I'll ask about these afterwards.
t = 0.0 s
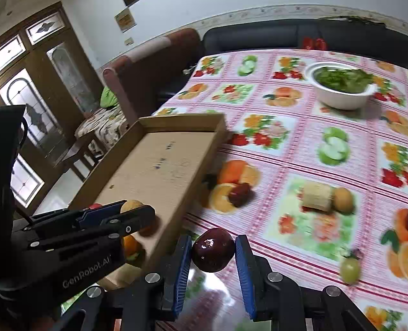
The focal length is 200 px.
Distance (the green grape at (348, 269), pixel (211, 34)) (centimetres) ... 179.5
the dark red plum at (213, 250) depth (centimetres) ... 10.5
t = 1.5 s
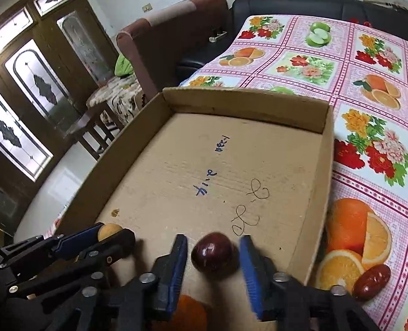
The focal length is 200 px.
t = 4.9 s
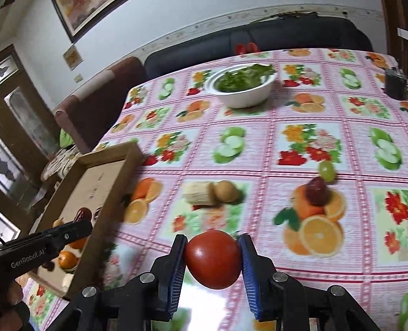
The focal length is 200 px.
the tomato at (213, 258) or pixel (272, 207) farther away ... pixel (272, 207)
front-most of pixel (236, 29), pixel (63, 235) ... pixel (63, 235)
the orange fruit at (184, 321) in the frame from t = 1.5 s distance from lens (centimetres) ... 8.2
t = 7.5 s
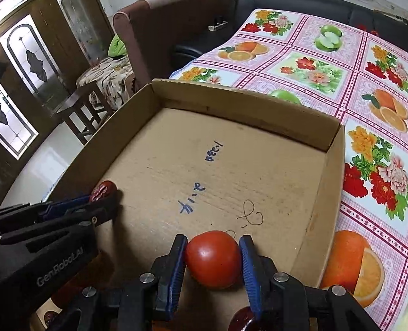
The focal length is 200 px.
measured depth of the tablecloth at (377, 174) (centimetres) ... 13.0
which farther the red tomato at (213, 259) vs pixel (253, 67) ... pixel (253, 67)
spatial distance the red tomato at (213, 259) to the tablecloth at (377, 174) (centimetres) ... 16.5
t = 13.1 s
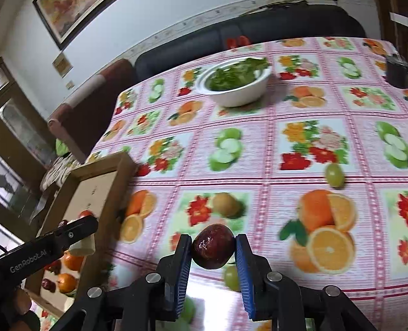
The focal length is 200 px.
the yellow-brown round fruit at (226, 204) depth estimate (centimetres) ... 19.7
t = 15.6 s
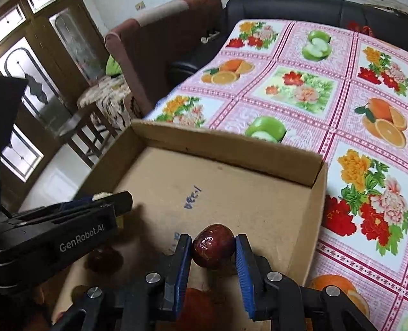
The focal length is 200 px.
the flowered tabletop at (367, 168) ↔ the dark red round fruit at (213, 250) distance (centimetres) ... 16.1
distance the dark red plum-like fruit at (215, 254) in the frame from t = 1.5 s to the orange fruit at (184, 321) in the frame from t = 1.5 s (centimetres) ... 4.4
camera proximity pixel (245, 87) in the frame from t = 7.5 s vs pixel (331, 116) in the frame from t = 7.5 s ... pixel (331, 116) in the frame from t = 7.5 s
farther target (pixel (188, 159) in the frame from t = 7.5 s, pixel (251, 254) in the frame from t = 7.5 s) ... pixel (188, 159) in the frame from t = 7.5 s
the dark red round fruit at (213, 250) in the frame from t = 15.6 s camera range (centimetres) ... 10.2
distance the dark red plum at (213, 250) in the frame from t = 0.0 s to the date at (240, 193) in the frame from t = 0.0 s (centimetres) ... 12.4
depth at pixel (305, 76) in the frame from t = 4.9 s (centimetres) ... 38.5
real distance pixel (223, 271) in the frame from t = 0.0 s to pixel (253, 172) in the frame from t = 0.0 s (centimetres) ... 13.8
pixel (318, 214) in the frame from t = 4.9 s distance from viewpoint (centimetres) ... 17.6
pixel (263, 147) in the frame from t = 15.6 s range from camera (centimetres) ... 14.4
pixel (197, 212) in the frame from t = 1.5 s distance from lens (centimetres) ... 15.7
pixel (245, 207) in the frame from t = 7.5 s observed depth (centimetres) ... 13.8
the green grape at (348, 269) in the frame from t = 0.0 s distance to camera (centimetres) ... 11.9
